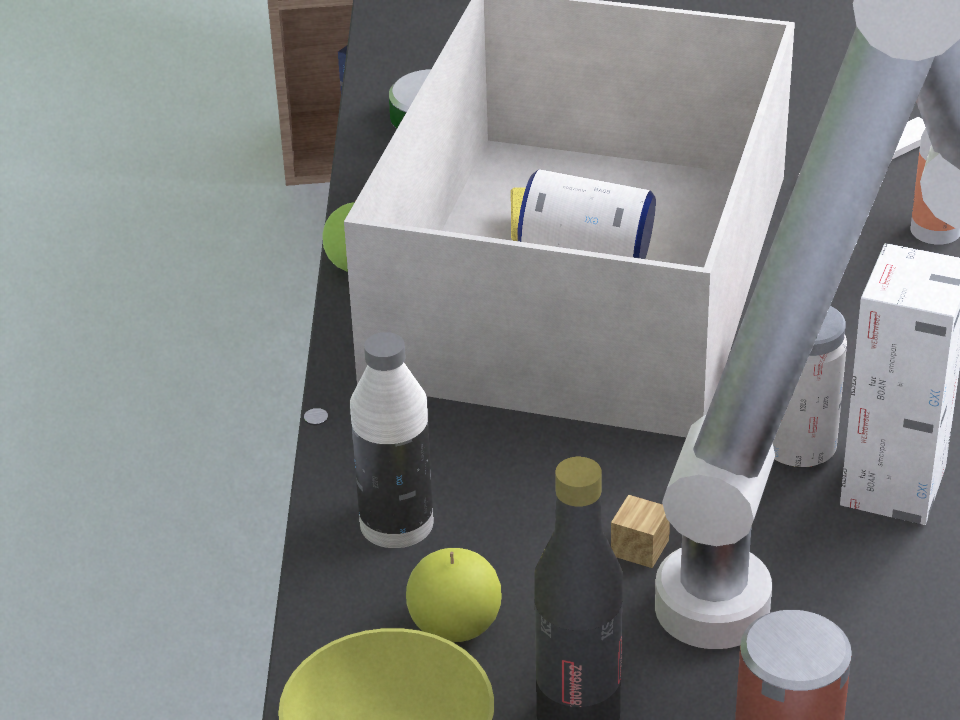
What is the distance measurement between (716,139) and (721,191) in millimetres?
51

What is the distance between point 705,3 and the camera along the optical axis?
2.362 m

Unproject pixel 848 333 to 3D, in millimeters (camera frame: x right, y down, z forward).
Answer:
(322, -23, 1899)

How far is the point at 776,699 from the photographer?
144.1 cm

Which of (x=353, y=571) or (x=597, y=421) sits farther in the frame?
(x=597, y=421)

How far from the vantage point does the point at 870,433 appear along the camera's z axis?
1.670m

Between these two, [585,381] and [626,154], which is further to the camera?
[626,154]

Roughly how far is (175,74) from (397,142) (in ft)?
6.622

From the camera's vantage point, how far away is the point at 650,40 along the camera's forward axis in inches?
80.04

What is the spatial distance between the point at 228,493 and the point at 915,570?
1.427 metres

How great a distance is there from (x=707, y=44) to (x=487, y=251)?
0.407 meters

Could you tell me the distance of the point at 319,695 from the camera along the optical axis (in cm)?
154.6

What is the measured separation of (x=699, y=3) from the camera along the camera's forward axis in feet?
7.752

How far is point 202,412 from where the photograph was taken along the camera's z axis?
3.060 metres

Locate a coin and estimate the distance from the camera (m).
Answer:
(316, 416), 1.827 m

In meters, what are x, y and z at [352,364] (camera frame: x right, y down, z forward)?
(-0.110, 0.004, 1.884)

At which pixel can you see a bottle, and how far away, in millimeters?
(578, 605), 1451 millimeters

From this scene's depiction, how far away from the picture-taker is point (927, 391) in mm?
1625

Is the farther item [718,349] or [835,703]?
[718,349]
